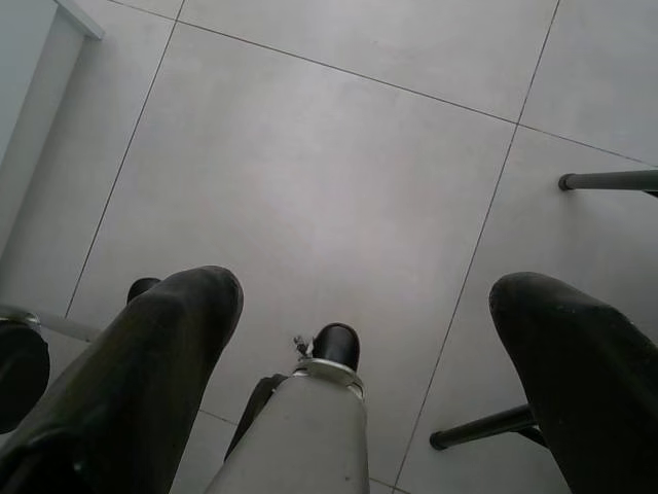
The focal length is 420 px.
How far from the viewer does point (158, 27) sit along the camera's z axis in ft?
2.184

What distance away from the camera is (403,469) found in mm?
619

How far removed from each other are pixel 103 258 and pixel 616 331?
72.0 cm

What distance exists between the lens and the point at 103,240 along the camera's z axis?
663 millimetres

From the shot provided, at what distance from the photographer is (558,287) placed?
8.5 cm

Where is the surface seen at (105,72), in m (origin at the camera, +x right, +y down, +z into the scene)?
(-0.364, -0.277, 0.671)

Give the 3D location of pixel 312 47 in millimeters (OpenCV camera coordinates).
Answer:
(-27, -305, 649)

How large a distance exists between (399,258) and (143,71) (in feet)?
1.666

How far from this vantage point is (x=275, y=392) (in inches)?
10.78

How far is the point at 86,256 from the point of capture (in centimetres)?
66.3

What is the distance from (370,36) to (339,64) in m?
0.064

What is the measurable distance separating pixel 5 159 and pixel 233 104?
0.339 m

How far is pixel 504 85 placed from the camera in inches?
24.90

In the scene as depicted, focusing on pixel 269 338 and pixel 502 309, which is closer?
pixel 502 309

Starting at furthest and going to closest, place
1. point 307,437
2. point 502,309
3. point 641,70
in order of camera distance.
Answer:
1. point 641,70
2. point 307,437
3. point 502,309

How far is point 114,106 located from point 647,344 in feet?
2.497

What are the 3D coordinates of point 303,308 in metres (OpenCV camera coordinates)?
(-0.039, 0.100, 0.634)

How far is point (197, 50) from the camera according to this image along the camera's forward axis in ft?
2.169

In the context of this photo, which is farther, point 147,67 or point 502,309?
point 147,67

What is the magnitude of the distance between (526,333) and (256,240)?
1.907 ft

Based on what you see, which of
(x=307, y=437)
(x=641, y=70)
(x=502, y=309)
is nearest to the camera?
(x=502, y=309)

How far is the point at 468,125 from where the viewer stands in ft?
2.088
